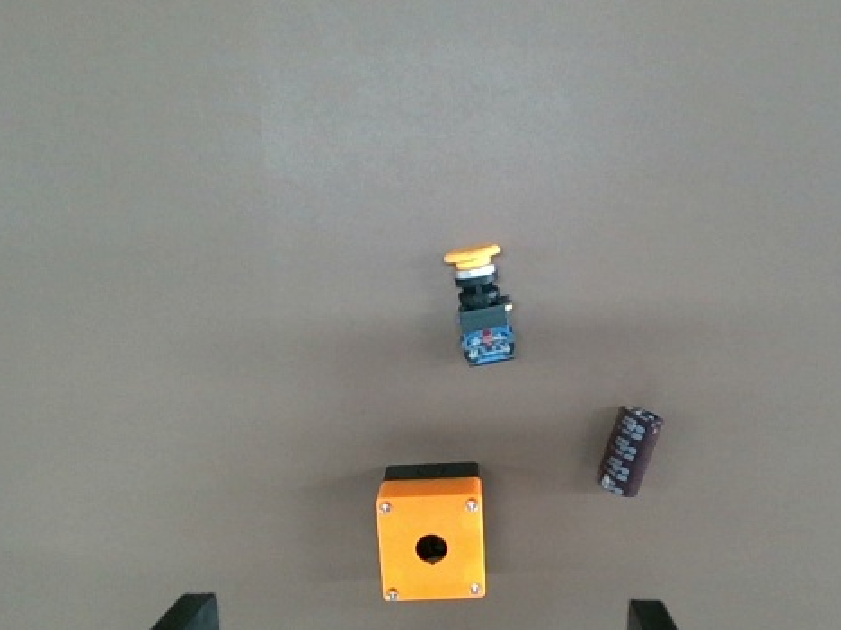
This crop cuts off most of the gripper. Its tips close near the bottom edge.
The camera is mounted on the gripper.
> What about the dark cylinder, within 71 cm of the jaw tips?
yes
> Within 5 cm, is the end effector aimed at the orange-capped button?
no
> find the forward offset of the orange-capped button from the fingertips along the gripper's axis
32.2 cm
